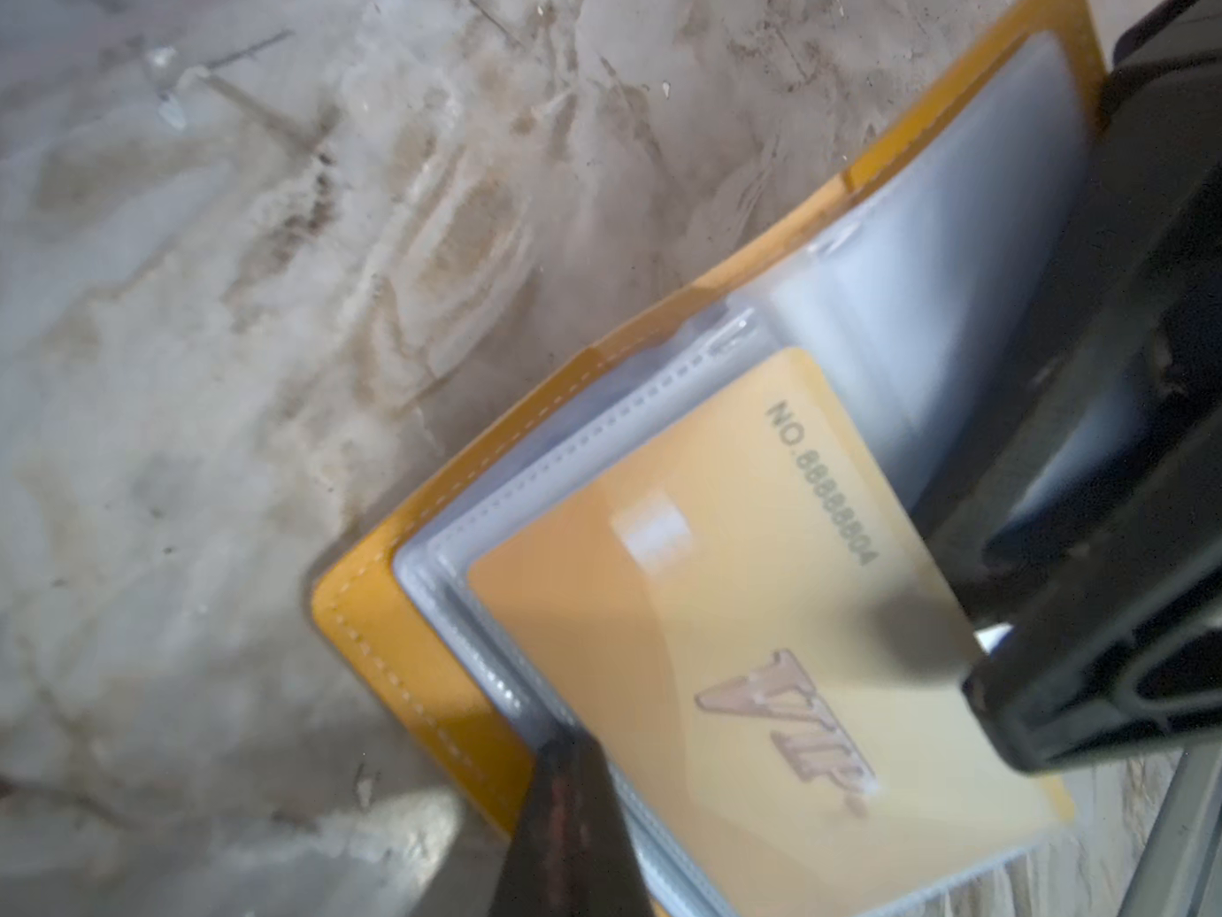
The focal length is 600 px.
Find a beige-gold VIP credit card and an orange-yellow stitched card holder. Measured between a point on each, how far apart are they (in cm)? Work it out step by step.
Beige-gold VIP credit card: at (729, 603), depth ≈ 8.1 cm
Orange-yellow stitched card holder: at (1035, 53), depth ≈ 8.2 cm
Gap across the image ≈ 8.2 cm
Depth gap = 8.2 - 8.1 = 0.1 cm
Total distance = √(gap across the image² + depth gap²) = √(8.2² + 0.1²) = 8.2 cm
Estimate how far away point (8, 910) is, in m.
0.065
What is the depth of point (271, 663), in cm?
8.3
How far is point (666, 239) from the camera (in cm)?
14.0
